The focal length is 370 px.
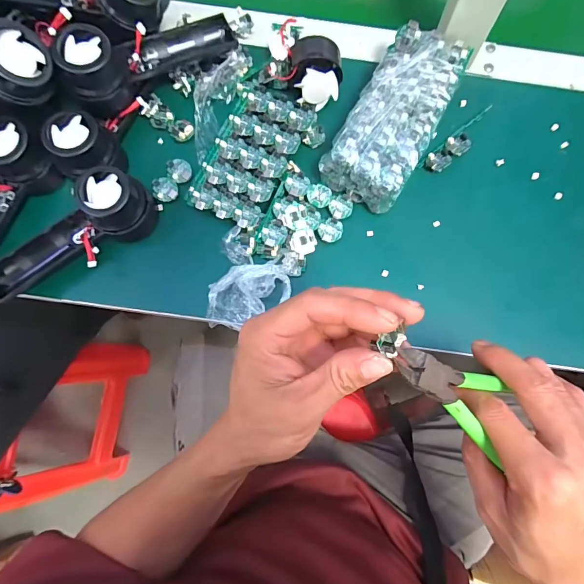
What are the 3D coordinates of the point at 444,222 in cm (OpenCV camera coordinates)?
(15.8, -7.0, 37.8)

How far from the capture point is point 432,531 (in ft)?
1.317

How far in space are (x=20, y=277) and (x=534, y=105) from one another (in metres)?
0.546

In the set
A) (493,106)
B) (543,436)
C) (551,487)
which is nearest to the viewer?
(551,487)

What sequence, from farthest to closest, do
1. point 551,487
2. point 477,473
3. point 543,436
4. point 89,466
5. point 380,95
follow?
1. point 89,466
2. point 380,95
3. point 477,473
4. point 543,436
5. point 551,487

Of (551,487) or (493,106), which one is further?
(493,106)

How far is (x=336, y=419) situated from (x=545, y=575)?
1.363 feet

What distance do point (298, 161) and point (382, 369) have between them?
26.8cm

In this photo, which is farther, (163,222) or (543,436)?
(163,222)

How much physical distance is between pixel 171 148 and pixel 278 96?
4.76 inches

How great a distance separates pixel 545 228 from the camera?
37.7cm

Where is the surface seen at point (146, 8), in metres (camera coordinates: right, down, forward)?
(-0.132, -0.259, 0.368)

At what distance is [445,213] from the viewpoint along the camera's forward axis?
0.380 metres

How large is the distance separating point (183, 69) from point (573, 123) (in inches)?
16.06

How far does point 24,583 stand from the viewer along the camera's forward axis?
24.9 centimetres

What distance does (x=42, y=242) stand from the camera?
37.1 centimetres

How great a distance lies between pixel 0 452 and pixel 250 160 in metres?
0.601

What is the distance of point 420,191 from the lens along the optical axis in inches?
14.94

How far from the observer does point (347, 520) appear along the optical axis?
374 millimetres

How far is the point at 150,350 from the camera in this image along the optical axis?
108.3 centimetres

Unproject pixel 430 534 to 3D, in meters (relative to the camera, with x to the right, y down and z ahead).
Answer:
(0.158, 0.277, 0.399)

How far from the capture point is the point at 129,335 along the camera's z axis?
3.510 feet

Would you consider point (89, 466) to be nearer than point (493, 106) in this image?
No
